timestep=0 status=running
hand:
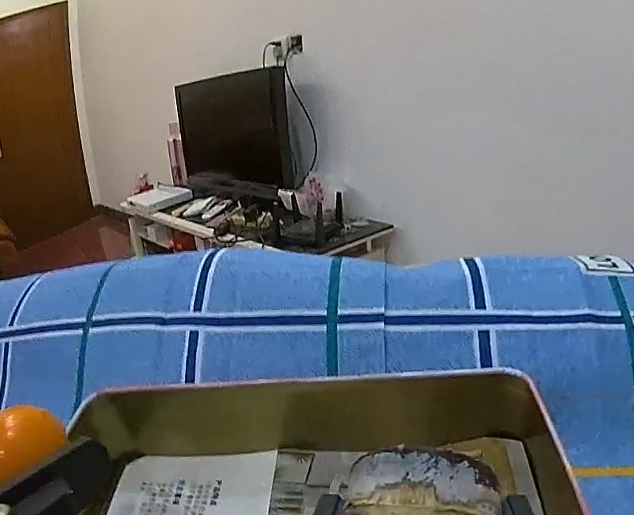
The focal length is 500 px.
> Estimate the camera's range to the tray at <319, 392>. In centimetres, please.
20.1 cm
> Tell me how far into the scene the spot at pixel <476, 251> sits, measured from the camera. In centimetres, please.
134.9 cm
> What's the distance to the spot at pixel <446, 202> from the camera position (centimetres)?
139.0 cm
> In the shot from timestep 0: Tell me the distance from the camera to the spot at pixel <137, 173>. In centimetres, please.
322.8 cm
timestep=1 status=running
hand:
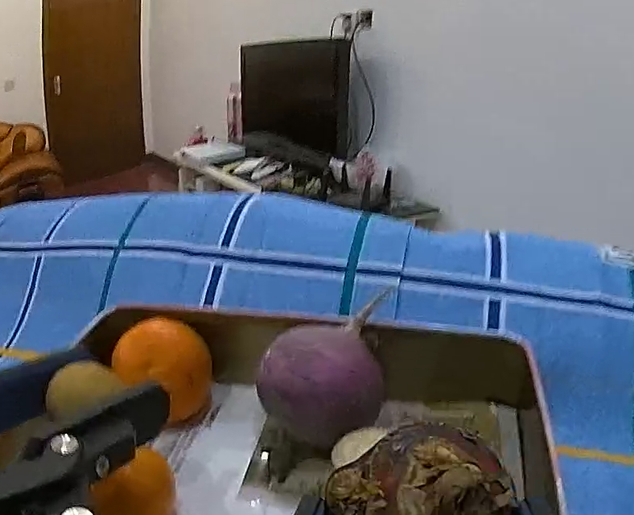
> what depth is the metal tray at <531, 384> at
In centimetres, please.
16.9 cm
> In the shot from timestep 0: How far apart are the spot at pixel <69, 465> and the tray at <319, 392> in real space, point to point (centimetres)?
11.2 cm
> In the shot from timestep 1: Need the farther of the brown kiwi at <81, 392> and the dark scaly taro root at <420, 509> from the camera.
The brown kiwi
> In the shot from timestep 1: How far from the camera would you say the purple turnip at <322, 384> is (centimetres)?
17.6 cm
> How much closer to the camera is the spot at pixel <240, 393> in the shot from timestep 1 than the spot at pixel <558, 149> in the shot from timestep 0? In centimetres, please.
84.6 cm
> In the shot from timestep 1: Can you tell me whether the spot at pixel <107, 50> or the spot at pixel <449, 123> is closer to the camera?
The spot at pixel <449, 123>
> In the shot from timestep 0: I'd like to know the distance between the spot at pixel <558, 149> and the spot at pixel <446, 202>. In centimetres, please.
38.7 cm
